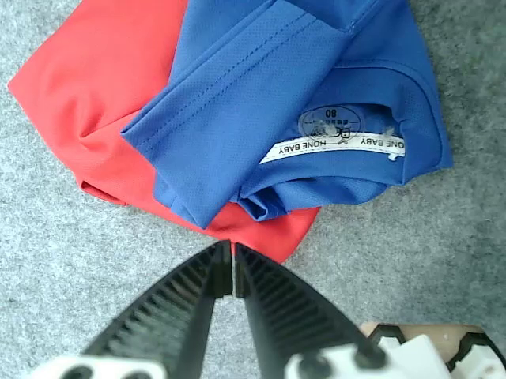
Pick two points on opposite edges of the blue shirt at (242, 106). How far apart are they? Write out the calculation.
True size ≈ 16.3 cm
Edge pixels: (127, 127), (432, 74)
Size in the image = sqrt((432 - 127)^2 + (127 - 74)^2) = 310 px
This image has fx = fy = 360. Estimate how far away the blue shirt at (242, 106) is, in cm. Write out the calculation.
Depth = focal length * true size / size in the image = 360 * 16.3 / 310 = 18.9 cm
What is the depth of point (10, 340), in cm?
29.5
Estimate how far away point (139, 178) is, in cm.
21.1
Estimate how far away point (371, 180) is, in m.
0.204
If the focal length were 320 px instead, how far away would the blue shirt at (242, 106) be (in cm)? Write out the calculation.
Depth = focal length * true size / size in the image = 320 * 16.3 / 310 = 16.8 cm
